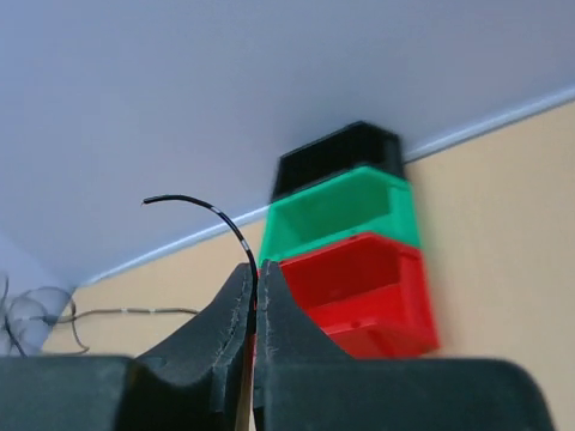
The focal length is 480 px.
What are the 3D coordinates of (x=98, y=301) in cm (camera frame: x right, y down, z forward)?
(-35.9, 16.3, 88.8)

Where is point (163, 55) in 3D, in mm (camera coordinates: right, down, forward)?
(-169, -218, 639)

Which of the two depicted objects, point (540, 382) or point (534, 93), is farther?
point (534, 93)

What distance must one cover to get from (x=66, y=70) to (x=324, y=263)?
1.523 feet

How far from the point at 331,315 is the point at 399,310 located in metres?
0.08

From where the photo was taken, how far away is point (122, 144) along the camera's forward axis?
73.6 cm

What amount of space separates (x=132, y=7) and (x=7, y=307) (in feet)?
2.10

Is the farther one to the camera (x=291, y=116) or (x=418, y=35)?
(x=291, y=116)

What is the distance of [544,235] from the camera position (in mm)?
472

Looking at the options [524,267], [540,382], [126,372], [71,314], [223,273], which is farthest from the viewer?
[71,314]

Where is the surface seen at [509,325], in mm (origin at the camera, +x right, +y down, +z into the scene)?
(197, 97, 423)

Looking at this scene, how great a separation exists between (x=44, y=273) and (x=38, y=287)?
53mm

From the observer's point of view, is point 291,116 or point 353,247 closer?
point 353,247

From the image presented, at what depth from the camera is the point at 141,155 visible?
747 mm

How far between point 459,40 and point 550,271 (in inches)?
12.45

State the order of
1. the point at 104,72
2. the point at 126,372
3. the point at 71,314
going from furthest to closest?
the point at 71,314 > the point at 104,72 > the point at 126,372

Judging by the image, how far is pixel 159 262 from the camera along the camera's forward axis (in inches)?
34.16

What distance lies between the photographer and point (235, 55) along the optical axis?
63.2cm

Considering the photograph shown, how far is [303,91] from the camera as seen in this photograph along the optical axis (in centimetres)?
65.9

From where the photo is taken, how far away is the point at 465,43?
0.60m

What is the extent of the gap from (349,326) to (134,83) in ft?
1.54

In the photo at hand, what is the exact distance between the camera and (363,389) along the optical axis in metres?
0.03

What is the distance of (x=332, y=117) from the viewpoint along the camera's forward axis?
0.68m
